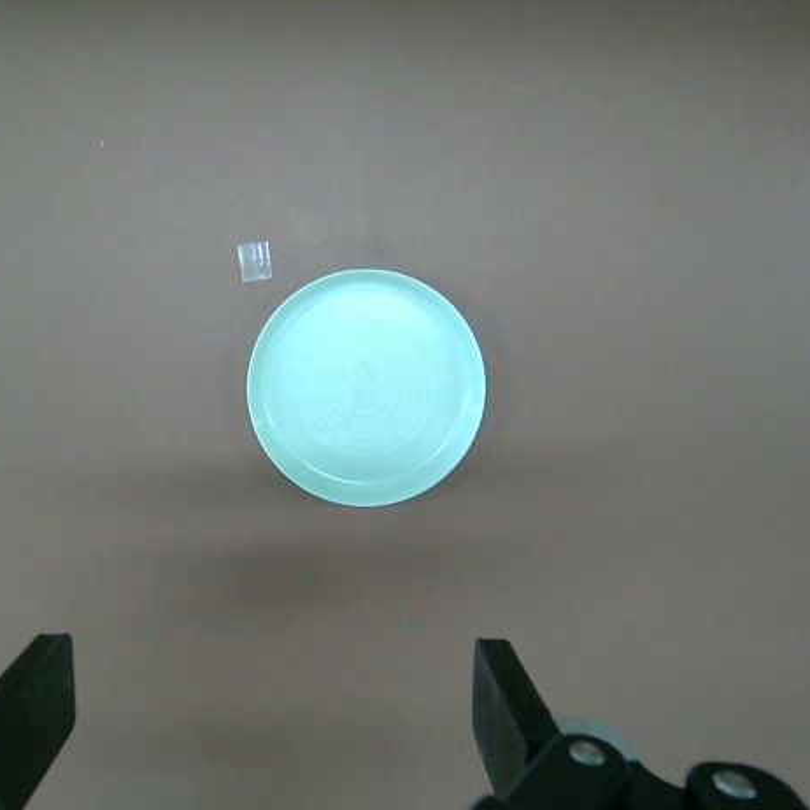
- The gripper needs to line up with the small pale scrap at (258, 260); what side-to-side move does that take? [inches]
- 1.5 inches to the left.
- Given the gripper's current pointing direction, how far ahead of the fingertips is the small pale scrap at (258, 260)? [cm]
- ~38.6 centimeters.
